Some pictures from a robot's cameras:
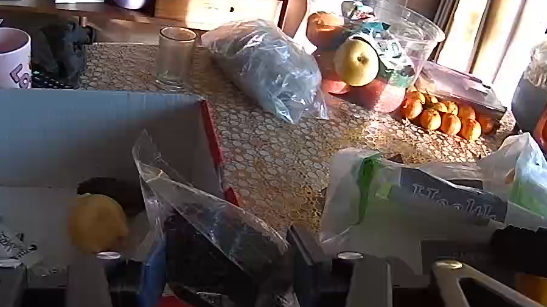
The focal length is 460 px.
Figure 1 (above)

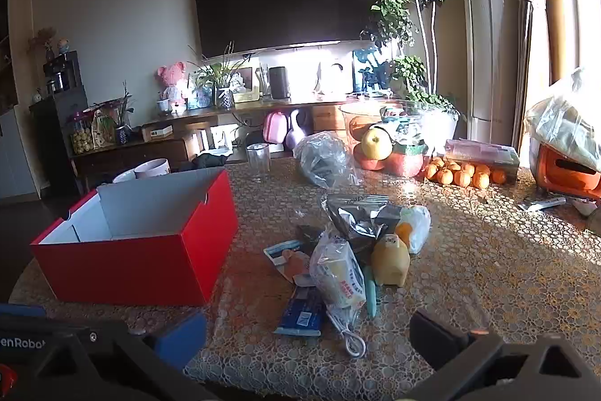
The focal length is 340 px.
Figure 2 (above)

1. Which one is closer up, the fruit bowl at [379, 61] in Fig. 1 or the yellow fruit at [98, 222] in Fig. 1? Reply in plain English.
The yellow fruit.
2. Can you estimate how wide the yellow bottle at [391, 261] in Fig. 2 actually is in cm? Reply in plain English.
Around 4.9 cm, I'd say.
